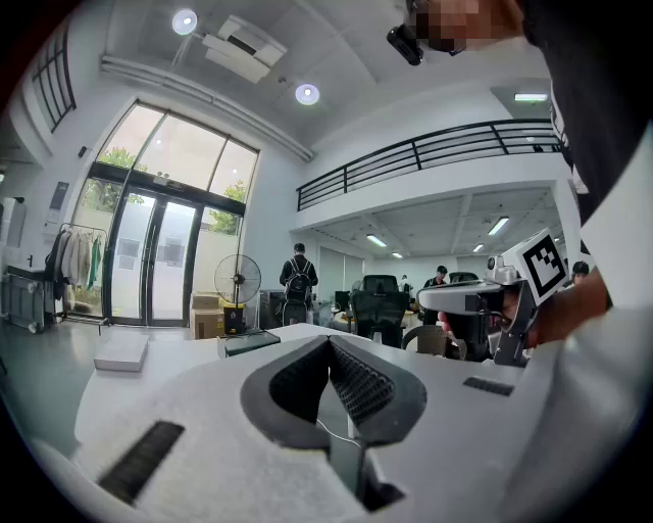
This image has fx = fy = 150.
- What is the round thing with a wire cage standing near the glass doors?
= Fan
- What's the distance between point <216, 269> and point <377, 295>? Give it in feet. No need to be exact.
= 9
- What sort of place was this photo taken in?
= It was taken in a bright, high-ceilinged office or workspace with a railed upper level.
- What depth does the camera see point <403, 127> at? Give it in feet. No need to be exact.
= 9
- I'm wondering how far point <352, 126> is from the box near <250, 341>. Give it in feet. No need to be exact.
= 17
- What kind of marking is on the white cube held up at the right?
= A black-and-white square marker pattern
